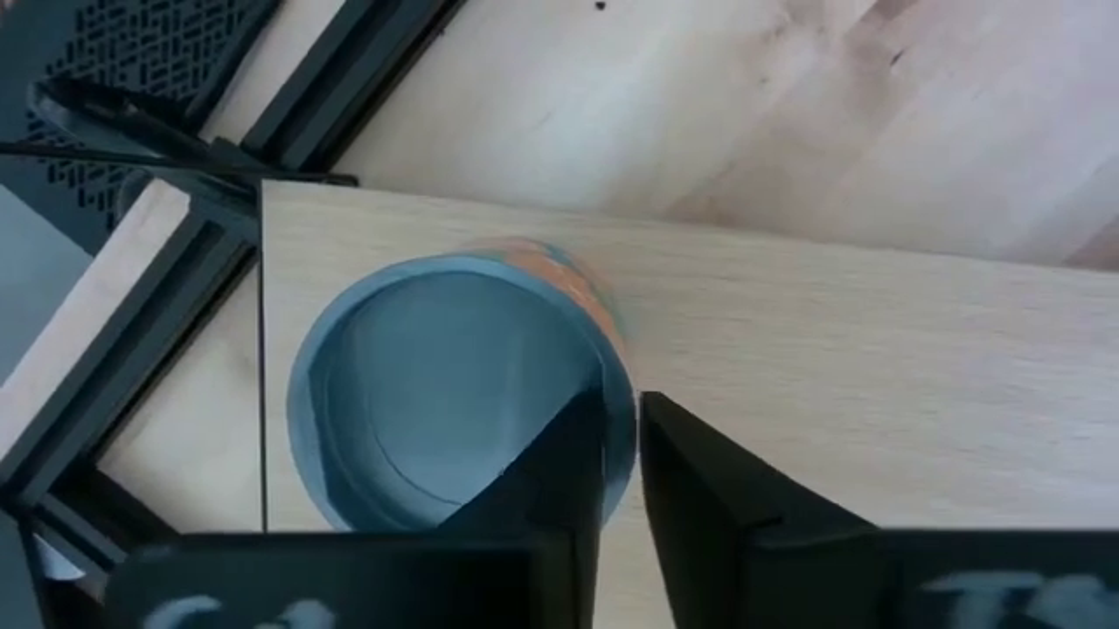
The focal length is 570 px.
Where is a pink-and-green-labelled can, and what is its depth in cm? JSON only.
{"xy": [467, 338], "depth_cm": 10.8}
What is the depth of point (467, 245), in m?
0.152
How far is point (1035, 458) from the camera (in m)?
0.153
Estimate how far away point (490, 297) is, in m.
0.105
